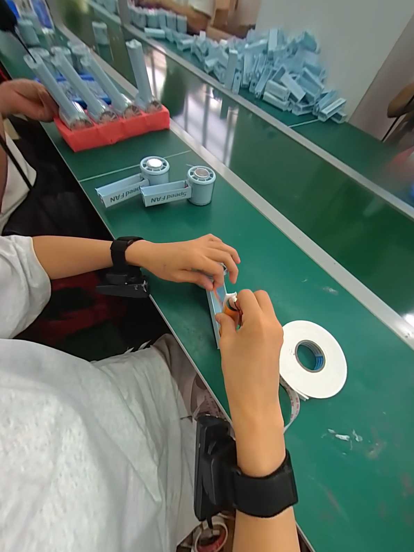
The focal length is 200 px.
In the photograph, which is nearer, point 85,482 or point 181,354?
point 85,482

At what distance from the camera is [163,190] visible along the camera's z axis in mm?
398

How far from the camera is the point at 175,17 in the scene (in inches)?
43.82

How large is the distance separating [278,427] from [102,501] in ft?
0.531

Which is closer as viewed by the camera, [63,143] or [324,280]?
[324,280]

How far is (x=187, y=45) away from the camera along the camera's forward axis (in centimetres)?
99.0

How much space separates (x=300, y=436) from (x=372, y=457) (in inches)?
3.47

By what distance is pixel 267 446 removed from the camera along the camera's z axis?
0.534ft

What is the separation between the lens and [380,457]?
0.248 m

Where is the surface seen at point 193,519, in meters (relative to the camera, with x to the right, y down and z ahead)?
(-0.023, 0.412, 0.344)

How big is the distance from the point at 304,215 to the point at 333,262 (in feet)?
2.798

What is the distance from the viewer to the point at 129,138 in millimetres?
542

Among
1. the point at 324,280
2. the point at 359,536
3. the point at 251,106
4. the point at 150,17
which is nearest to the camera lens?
the point at 359,536

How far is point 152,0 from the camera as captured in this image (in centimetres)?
116.2

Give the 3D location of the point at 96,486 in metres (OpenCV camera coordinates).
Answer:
(-0.096, 0.183, 0.176)

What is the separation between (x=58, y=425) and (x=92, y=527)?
8.0cm

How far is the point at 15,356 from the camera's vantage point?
0.241m

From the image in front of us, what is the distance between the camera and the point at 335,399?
0.277m

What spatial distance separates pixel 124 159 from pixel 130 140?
2.94 inches

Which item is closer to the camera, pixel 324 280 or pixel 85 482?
pixel 85 482

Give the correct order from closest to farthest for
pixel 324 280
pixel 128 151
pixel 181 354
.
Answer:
pixel 324 280
pixel 181 354
pixel 128 151

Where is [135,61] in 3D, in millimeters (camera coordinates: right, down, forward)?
(-170, -509, 482)

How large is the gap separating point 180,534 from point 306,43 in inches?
54.29
